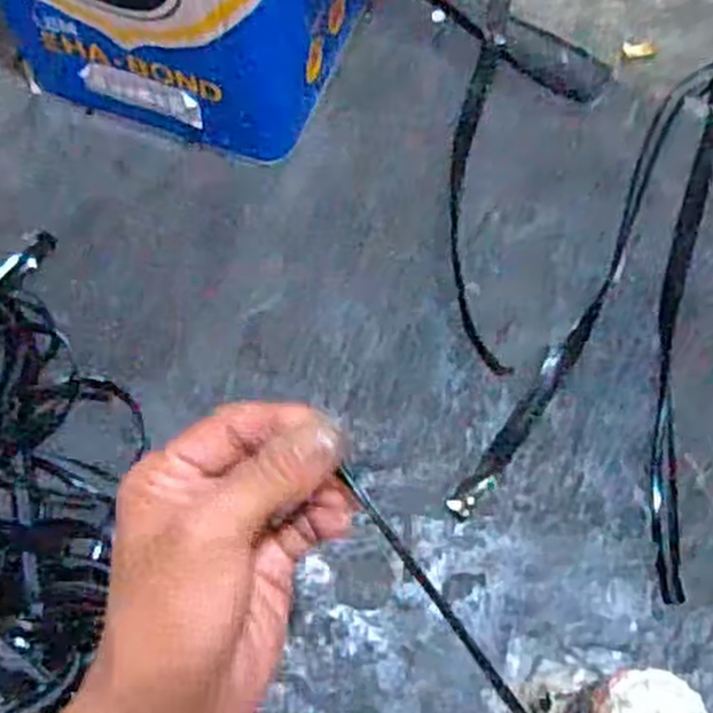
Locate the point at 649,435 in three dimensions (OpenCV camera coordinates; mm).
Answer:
(205, 55, 642)

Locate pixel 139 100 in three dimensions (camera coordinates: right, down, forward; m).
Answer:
(-0.165, -0.194, 0.671)

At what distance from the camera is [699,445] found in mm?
639

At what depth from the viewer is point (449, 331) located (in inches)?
26.33

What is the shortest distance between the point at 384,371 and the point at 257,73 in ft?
0.776

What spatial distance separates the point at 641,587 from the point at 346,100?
0.428 m

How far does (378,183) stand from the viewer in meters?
0.705

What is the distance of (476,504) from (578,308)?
0.554ft

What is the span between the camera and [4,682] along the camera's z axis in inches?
19.75

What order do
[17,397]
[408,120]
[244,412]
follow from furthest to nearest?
1. [408,120]
2. [17,397]
3. [244,412]

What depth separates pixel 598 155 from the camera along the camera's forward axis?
0.705 m

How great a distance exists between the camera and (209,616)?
0.290 metres

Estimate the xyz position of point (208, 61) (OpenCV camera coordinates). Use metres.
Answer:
(-0.106, -0.208, 0.628)

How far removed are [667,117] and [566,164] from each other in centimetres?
9.0

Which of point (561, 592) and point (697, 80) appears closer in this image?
point (561, 592)

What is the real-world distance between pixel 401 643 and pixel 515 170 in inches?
14.35

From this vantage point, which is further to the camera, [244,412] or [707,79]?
[707,79]

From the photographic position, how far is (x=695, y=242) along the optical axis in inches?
26.84

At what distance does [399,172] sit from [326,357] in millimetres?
164

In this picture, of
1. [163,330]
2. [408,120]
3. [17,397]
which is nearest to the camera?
[17,397]

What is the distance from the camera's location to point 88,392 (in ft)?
1.997

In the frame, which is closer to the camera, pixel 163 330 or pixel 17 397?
pixel 17 397

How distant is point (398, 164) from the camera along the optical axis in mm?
710
